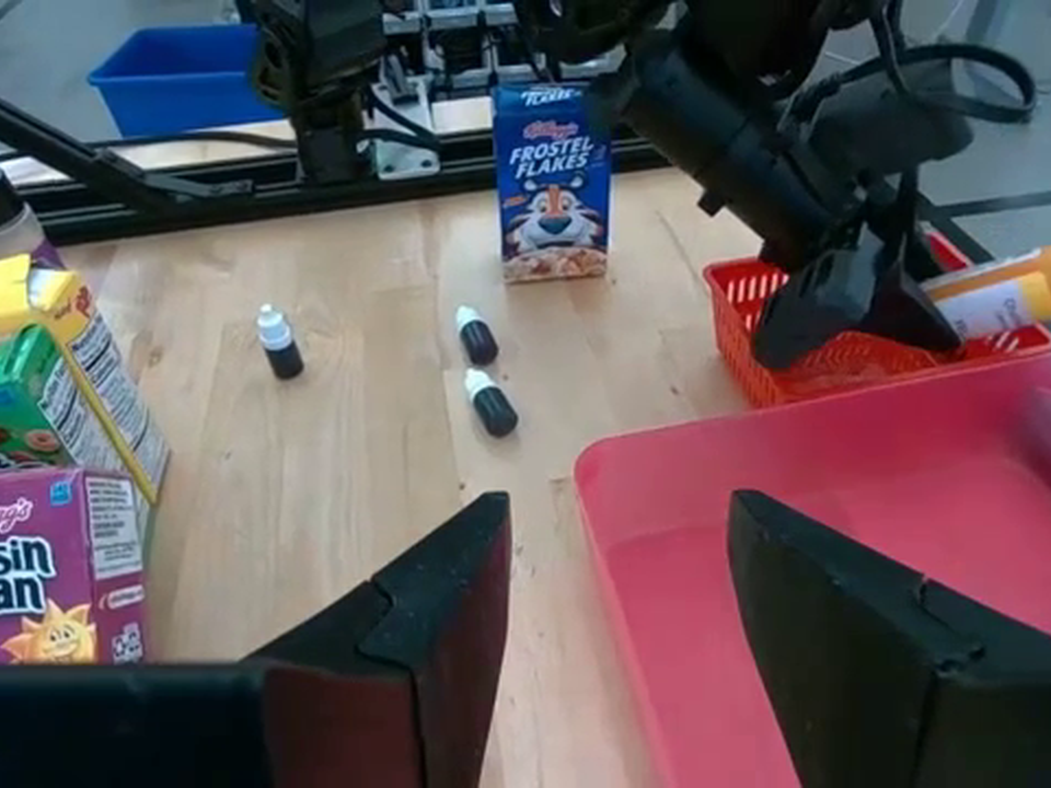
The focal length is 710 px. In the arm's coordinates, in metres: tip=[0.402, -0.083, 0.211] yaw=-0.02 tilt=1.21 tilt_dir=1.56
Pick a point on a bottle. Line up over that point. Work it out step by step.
Bottle: pixel (1028, 287)
Spot straight below the gripper: below the picture
Gap right in the picture ≈ 0.208 m
Gap up in the picture ≈ 0.208 m
Picture right, in the arm's axes = (cos(yaw), sin(yaw)) = (cos(-0.02), sin(-0.02)) = (1.000, -0.020)
Picture up, in the arm's axes = (-sin(yaw), cos(yaw)) = (0.020, 1.000)
Move = gap right · picture right + gap up · picture up = 0.208 · (1.000, -0.020) + 0.208 · (0.020, 1.000) = (0.212, 0.204) m
New position = tip + move = (0.402, -0.083) + (0.212, 0.204) = (0.614, 0.121) m
Distance to move = √(0.212² + 0.204²) = 0.294 m
Lined up already (within 0.02 m)? 0.294 ≥ 0.02, so no
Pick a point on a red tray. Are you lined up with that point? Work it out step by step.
Red tray: pixel (857, 366)
Spot straight below the gripper: below the picture
Gap right in the picture ≈ 0.161 m
Gap up in the picture ≈ 0.248 m
Picture right, in the arm's axes = (cos(yaw), sin(yaw)) = (cos(-0.02), sin(-0.02)) = (1.000, -0.020)
Picture up, in the arm's axes = (-sin(yaw), cos(yaw)) = (0.020, 1.000)
Move = gap right · picture right + gap up · picture up = 0.161 · (1.000, -0.020) + 0.248 · (0.020, 1.000) = (0.166, 0.245) m
New position = tip + move = (0.402, -0.083) + (0.166, 0.245) = (0.568, 0.162) m
Distance to move = √(0.166² + 0.245²) = 0.296 m
Lined up (within 0.02 m)? 0.296 ≥ 0.02, so no
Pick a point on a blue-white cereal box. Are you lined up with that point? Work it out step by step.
Blue-white cereal box: pixel (550, 176)
Spot straight below the gripper: below the picture
Gap right in the picture ≈ -0.014 m
Gap up in the picture ≈ 0.355 m
Picture right, in the arm's axes = (cos(yaw), sin(yaw)) = (cos(-0.02), sin(-0.02)) = (1.000, -0.020)
Picture up, in the arm's axes = (-sin(yaw), cos(yaw)) = (0.020, 1.000)
Move = gap right · picture right + gap up · picture up = -0.014 · (1.000, -0.020) + 0.355 · (0.020, 1.000) = (-0.007, 0.355) m
New position = tip + move = (0.402, -0.083) + (-0.007, 0.355) = (0.395, 0.272) m
Distance to move = √((-0.007)² + 0.355²) = 0.355 m
Lined up (within 0.02 m)? 0.355 ≥ 0.02, so no
